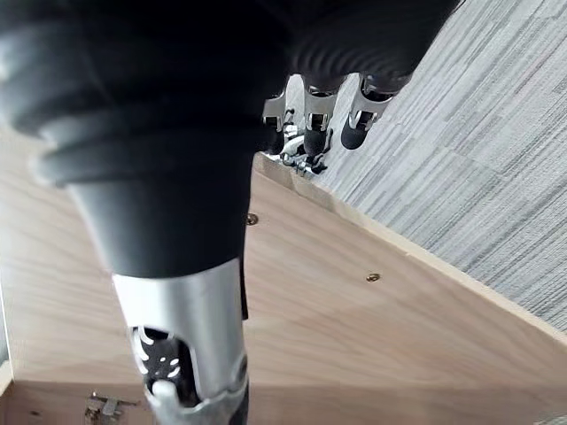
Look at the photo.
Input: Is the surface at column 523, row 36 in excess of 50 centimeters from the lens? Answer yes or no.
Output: Yes
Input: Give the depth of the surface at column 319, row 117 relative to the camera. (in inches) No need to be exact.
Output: Close to 7 inches.
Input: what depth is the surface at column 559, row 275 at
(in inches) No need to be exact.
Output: 22 inches or so.
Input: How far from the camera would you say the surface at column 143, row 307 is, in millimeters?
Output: It's roughly 61 millimeters from the lens.
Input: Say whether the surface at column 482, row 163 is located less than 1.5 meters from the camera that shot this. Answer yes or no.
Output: Yes
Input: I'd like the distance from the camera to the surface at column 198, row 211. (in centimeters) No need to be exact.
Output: Approximately 5 centimeters.
